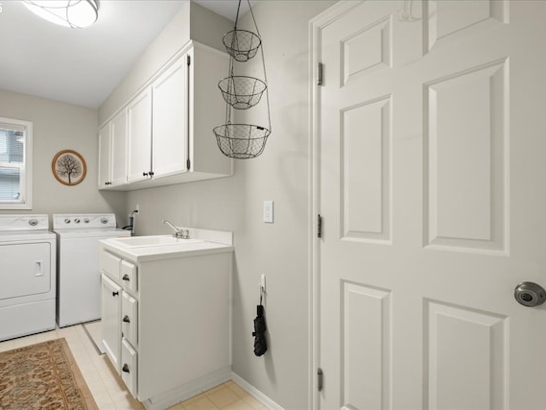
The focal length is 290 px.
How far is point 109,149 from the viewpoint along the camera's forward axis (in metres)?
3.20

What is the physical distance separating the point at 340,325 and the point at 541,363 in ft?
2.24

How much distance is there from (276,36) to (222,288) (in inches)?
63.2

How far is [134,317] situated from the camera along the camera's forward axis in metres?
1.65

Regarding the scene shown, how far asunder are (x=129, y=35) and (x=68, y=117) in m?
1.97

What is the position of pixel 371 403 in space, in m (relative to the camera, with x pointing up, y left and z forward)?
(-0.83, -0.41, 1.23)

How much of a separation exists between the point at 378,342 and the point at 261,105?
4.62 feet

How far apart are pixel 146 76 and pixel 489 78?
235 centimetres

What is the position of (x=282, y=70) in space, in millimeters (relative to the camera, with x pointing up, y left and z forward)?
(764, -53, 1644)

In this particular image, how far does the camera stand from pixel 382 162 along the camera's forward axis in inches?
47.0

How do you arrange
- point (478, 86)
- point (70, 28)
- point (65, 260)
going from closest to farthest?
1. point (478, 86)
2. point (70, 28)
3. point (65, 260)

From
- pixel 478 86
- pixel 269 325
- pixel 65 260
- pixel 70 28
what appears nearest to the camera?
pixel 478 86

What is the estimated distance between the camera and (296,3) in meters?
1.56

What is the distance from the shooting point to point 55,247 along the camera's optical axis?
9.53ft

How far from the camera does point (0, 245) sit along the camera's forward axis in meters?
2.61

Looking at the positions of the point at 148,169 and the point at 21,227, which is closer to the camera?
the point at 148,169

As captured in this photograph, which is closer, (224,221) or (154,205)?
(224,221)

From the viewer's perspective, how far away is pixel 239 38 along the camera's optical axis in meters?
1.96

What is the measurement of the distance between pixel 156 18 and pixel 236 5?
595mm

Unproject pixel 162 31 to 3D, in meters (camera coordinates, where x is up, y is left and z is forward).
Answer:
(1.29, 0.82, 2.12)

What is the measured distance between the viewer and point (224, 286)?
1958 mm

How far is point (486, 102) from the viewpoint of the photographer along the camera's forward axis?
0.93m
